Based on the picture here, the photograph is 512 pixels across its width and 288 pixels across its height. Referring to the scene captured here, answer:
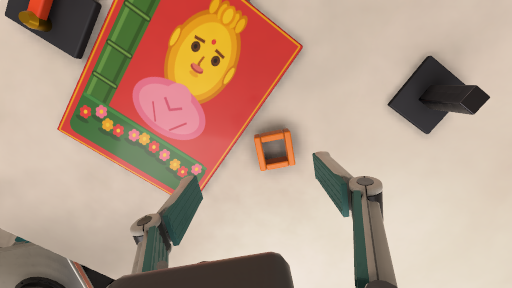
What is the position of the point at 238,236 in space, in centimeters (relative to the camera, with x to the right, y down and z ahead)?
(-3.5, 18.7, 40.7)

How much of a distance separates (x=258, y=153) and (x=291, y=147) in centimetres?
5.4

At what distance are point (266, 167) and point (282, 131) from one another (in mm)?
66

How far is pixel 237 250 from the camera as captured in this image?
0.417m

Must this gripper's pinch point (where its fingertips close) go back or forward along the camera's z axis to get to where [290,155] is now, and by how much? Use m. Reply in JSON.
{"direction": "forward", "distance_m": 0.161}

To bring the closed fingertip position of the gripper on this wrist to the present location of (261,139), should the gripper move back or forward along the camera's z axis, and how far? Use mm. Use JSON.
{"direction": "forward", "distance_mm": 154}

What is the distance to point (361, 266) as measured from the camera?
6.9 centimetres

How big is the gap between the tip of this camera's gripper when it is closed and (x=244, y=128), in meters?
0.180

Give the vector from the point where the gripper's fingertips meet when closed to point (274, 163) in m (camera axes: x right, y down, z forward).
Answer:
(0.031, 0.000, 0.166)

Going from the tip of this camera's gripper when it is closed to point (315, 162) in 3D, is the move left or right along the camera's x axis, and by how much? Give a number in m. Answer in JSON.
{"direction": "right", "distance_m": 0.050}

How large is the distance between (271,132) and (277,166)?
57 mm

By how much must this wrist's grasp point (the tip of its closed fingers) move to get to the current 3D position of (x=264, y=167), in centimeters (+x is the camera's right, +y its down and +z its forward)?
(1.4, 0.7, 16.7)

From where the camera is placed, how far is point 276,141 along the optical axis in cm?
35.1

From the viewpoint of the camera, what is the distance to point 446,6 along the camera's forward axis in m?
0.294

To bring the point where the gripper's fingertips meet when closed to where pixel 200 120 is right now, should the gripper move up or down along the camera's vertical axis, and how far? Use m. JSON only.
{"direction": "up", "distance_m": 0.072}

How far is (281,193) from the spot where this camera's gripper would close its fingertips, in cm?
22.4

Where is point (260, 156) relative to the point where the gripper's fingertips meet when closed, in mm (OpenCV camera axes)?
(7, -12, 162)

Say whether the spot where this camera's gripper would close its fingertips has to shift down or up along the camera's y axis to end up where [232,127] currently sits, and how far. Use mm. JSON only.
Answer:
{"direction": "up", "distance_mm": 60}

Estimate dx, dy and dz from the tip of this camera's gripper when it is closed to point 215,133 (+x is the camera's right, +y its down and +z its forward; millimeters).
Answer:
(-68, -50, 171)

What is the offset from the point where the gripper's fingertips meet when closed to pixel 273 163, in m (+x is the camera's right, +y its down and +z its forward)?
(0.029, 0.000, 0.167)
